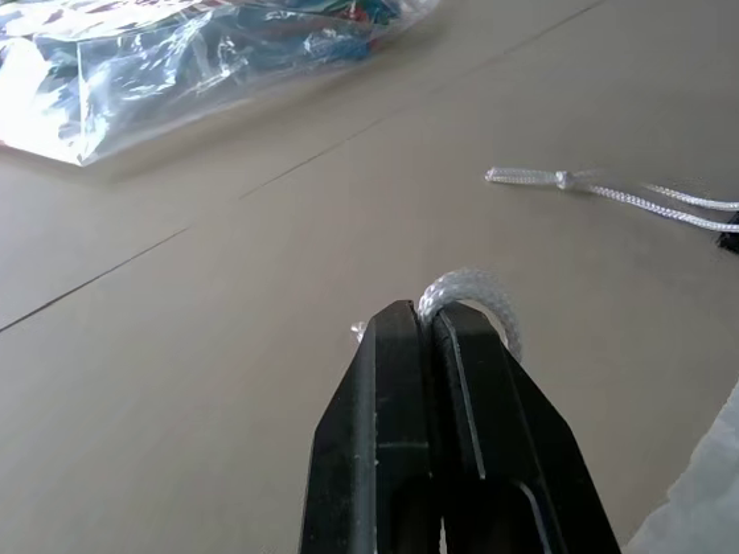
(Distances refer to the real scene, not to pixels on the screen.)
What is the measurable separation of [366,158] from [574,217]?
12.4 cm

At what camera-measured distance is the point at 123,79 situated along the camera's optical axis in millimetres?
292

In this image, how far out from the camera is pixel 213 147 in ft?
1.071

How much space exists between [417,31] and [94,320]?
0.356 m

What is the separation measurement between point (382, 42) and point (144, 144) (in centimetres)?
20.4

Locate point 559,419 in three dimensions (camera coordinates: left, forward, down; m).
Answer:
(-0.024, 0.065, 0.018)

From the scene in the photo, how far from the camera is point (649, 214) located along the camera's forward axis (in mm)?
222

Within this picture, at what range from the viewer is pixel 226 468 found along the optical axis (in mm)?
158

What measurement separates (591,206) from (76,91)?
11.23 inches

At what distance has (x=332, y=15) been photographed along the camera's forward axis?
0.347 m

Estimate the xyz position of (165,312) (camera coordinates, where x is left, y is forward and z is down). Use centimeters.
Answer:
(8.5, 21.5, 1.5)

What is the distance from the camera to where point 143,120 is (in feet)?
0.953

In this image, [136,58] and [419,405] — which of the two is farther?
[136,58]

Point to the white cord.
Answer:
[475,290]

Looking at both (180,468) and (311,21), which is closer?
(180,468)

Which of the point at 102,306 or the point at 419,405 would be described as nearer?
the point at 419,405

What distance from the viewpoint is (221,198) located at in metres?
0.281

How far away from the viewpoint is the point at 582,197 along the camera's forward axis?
9.39 inches
